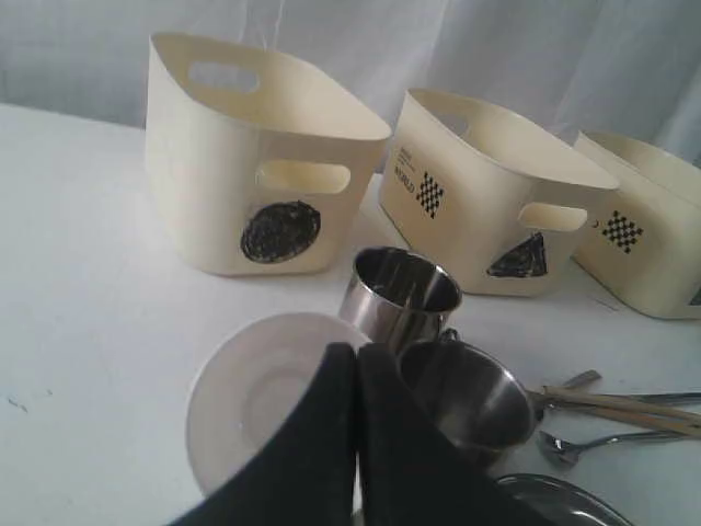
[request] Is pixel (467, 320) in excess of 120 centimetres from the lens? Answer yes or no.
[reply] no
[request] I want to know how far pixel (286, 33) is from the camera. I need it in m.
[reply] ~0.708 metres
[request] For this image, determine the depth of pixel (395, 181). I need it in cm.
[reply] ~64.2 centimetres
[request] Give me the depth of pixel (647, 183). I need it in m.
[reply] ~0.629 metres
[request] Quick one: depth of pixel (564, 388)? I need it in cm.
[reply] ~45.2 centimetres
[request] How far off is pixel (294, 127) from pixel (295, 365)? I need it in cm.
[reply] ~36.0 centimetres
